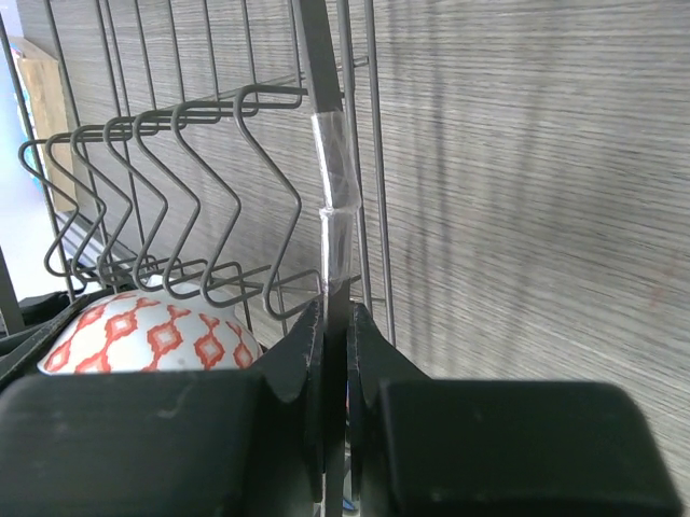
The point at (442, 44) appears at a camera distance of 18.0 centimeters.
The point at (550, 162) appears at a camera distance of 16.3 centimeters.
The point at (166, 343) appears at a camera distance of 19.0 centimeters.
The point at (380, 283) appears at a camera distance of 24.3 centimeters.
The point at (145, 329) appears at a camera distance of 19.3 centimeters.
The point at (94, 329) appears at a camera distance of 19.3 centimeters.
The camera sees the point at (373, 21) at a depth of 19.9 centimeters.
